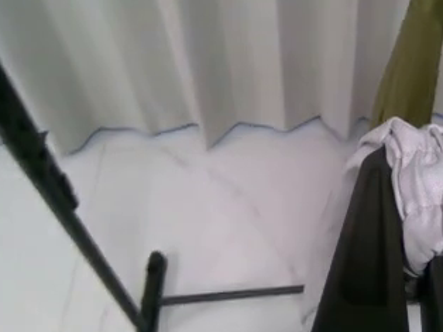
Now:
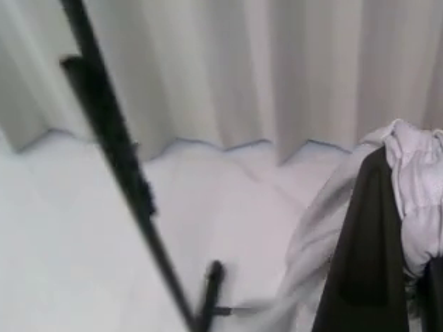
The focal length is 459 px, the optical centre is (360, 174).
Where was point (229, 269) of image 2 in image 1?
[170, 258]
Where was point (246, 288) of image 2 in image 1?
[188, 275]
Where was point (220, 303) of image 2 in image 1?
[165, 293]
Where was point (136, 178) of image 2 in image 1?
[48, 169]
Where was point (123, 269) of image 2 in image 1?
[54, 272]
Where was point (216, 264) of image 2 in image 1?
[155, 255]
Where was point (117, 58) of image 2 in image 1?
[16, 50]
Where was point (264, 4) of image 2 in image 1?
out of view
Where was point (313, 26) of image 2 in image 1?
out of view
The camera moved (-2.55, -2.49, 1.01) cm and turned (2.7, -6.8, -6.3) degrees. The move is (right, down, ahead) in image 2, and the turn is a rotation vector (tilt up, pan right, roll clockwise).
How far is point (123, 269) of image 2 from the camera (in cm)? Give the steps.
Match in image 1: (54, 272)
Lens distortion: small
Without the rotation = (54, 272) rotated by (-2.7, 6.8, 6.3) degrees = (116, 258)
Disparity in y = 258 - 269 = -11 px
Pixels from centre = 258 - 174 = 84 px
Depth = (focal length * move down - pixels from centre * move ahead) / disparity = (459 * (-2.49) - 84 * 1.01) / (-11) = (-1142.91 - 84.84) / (-11) = -1227.75 / (-11) = 111.6 cm
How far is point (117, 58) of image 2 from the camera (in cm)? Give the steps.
Match in image 1: (16, 50)
Lens distortion: too large to triangulate
Depth ~ 115.1 cm
